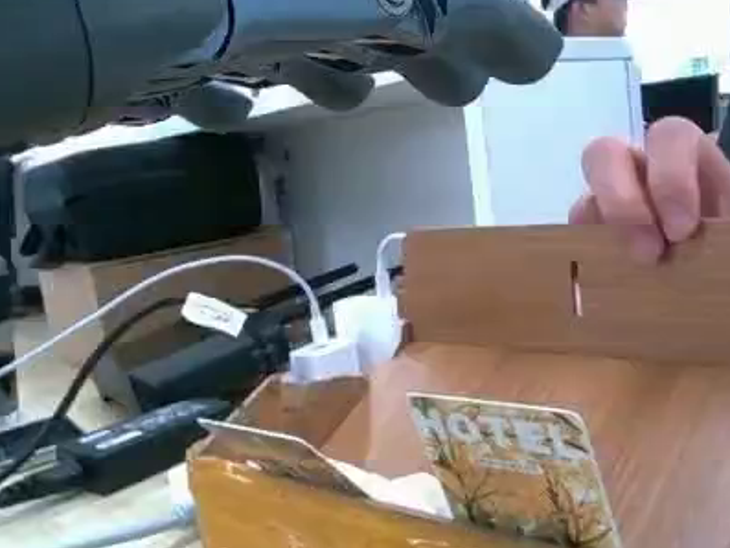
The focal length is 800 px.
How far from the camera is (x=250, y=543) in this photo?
30.5cm

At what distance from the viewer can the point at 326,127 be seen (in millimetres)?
857

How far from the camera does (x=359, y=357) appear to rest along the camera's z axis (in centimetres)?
50.2

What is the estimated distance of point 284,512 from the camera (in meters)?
0.29

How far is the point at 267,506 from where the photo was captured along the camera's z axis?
0.967 feet

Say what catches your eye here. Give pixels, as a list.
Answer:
- card (508, 473)
- open wooden box (655, 302)
